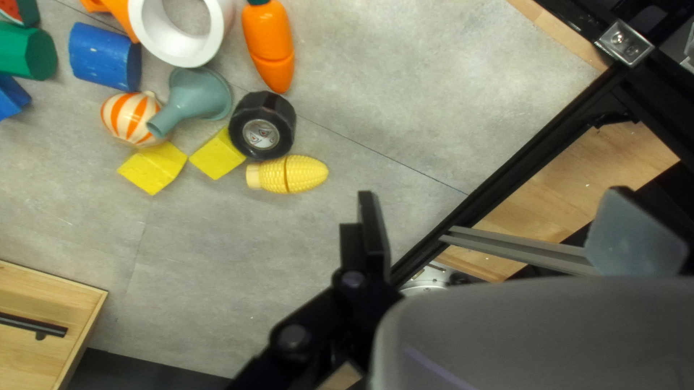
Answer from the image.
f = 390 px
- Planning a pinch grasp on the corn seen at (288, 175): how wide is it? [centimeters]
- 3.5 centimeters.
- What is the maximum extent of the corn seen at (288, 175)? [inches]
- 3.1 inches.
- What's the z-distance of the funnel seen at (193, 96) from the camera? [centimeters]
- 32.0 centimeters.
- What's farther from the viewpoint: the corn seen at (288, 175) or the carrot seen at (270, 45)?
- The corn.
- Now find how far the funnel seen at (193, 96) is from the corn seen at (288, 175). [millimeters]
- 104 millimeters.
